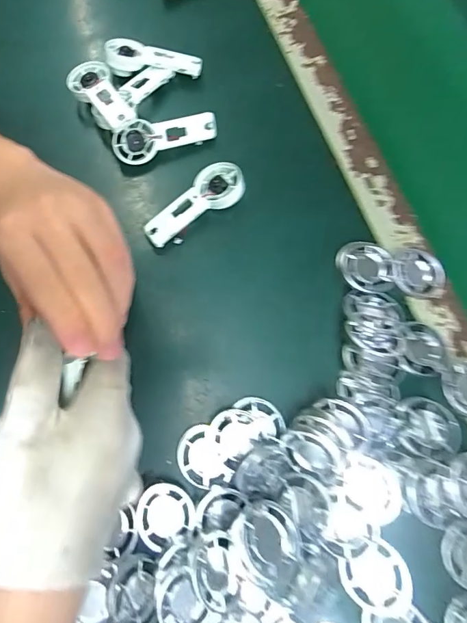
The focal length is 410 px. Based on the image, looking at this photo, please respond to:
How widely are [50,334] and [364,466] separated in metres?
0.239

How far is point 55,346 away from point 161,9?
0.385m

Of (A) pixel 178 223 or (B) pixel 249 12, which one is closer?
(A) pixel 178 223

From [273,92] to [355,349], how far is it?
0.243m

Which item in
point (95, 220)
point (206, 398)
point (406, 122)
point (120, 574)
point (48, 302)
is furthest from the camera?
point (406, 122)

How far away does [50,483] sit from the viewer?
20.2cm

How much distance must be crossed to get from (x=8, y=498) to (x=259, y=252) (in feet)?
0.850

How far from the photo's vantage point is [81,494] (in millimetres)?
210

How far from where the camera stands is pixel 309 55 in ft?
1.267

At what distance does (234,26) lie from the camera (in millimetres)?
371

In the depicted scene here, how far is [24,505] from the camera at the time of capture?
200 mm

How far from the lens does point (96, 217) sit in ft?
0.752

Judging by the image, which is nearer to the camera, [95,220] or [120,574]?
[95,220]

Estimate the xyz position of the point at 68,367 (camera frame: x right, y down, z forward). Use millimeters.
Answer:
(-95, 29, 229)

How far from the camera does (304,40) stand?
388 mm

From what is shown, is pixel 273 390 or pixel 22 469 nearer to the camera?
pixel 22 469

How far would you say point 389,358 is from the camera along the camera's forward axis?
34.5 cm

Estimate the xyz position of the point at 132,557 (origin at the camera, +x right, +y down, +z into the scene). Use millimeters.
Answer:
(-73, 154, 309)

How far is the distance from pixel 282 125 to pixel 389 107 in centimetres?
13.9

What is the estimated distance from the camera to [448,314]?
0.379 metres

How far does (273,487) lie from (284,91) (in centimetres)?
33.6

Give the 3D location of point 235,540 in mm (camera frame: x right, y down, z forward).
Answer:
(-6, 138, 313)

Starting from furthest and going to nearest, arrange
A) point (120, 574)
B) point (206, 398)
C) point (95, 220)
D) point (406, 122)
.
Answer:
point (406, 122)
point (206, 398)
point (120, 574)
point (95, 220)
